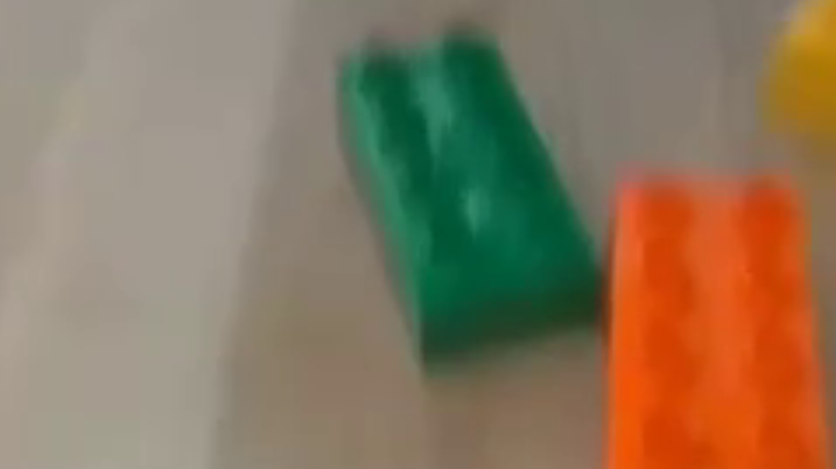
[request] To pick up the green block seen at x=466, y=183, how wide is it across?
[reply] roughly 3.3cm
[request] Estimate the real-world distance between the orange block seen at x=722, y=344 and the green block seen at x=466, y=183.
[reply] roughly 5.3cm
